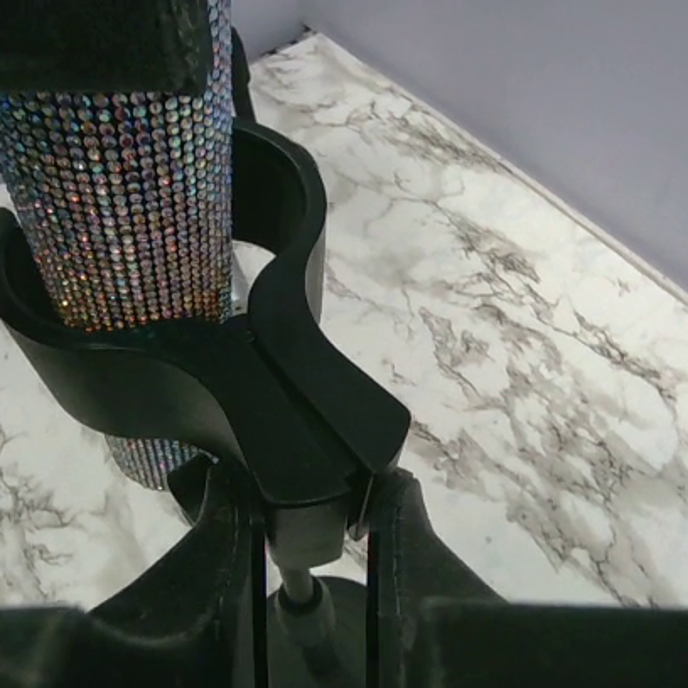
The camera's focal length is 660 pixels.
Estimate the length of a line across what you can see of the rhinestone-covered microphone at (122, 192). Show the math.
Actual span ≈ 4.0 cm
Edge pixels: (23, 232), (229, 151)
Span in the image = sqrt((229 - 23)^2 + (232 - 151)^2) = 221 px
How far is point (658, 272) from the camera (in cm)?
54.4
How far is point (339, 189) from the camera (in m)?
0.622
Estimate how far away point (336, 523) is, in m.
0.108
